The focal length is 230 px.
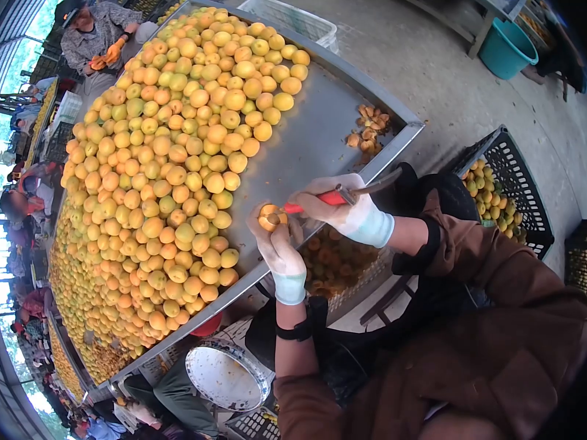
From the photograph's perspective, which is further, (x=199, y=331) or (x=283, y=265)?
(x=199, y=331)

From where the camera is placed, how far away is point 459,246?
0.26 meters

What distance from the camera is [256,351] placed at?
0.41 metres

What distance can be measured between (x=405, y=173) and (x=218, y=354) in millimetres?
1019

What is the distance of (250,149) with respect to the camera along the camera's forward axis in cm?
46.7

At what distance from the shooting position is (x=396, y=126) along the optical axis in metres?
0.40

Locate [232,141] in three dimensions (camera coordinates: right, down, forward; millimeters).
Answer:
(-126, -162, 435)

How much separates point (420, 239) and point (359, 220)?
0.10 m

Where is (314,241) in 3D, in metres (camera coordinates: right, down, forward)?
(0.072, 0.073, 0.759)

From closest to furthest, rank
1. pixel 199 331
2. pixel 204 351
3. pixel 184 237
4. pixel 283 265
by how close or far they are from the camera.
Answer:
pixel 283 265 → pixel 184 237 → pixel 204 351 → pixel 199 331

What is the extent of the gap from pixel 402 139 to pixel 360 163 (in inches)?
3.97

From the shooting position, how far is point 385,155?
1.198 ft

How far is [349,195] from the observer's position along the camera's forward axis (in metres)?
0.25

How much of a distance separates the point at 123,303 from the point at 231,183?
0.50 meters

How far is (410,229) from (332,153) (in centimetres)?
23.2

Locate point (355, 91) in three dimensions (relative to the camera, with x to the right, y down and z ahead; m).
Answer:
(0.140, -0.276, 0.420)

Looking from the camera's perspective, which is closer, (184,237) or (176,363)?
(184,237)

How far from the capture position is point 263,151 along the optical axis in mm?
495

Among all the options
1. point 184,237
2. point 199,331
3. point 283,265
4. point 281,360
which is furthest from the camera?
point 199,331

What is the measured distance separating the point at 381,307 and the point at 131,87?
104.1 cm

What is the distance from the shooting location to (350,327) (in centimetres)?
81.0

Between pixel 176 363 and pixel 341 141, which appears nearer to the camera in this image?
pixel 341 141

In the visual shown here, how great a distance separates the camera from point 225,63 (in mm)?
438
